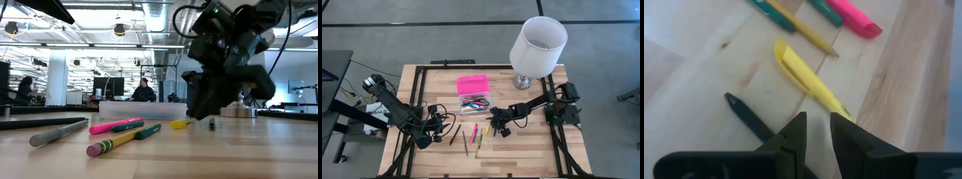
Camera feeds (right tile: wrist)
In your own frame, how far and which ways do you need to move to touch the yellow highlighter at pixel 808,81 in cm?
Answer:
Should be 0.7 centimetres left, 1.8 centimetres up and 2.2 centimetres forward.
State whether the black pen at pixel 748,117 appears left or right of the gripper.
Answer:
Left, that's it.
